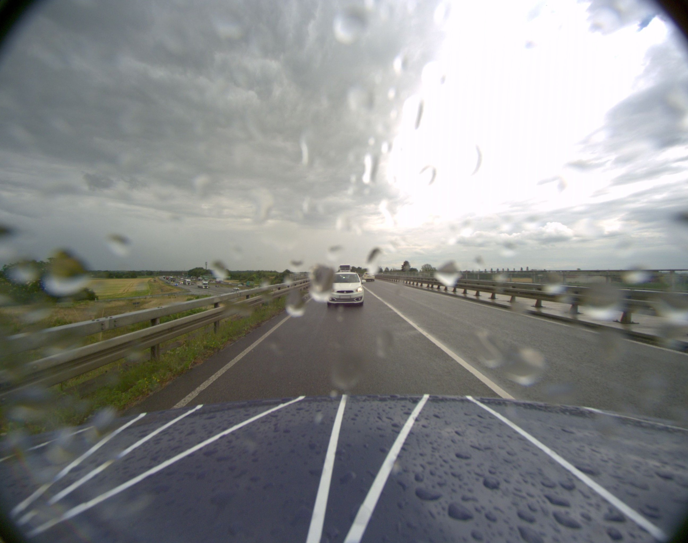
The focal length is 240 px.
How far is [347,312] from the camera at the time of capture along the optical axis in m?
9.73

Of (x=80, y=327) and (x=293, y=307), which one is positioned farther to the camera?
(x=80, y=327)

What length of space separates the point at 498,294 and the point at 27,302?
109m

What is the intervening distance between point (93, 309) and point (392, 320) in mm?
83993

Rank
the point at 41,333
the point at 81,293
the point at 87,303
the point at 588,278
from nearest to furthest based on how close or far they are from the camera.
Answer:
1. the point at 588,278
2. the point at 41,333
3. the point at 87,303
4. the point at 81,293

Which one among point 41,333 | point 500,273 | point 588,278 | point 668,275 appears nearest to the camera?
point 668,275

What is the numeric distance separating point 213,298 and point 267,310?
6623 centimetres

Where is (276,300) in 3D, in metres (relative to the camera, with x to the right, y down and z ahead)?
(-2.93, 1.10, 10.33)

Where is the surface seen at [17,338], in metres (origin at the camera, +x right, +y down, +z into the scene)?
(-59.16, 11.59, 43.62)

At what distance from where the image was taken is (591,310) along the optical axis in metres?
6.52

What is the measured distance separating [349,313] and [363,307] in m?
1.16

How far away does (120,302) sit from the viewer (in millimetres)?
71858

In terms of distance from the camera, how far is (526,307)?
369 inches

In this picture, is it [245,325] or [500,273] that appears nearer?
[245,325]

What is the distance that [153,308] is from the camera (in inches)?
2466

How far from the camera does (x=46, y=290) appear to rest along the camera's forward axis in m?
68.8

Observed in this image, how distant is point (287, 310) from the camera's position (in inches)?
412

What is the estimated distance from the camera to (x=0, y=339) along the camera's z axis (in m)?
42.5

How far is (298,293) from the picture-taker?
1675 centimetres

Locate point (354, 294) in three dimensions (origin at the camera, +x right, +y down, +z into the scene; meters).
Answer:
(0.39, 0.86, 10.17)

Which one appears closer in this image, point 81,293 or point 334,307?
point 334,307

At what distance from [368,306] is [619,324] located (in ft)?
25.7

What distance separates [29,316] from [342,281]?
73.4 m
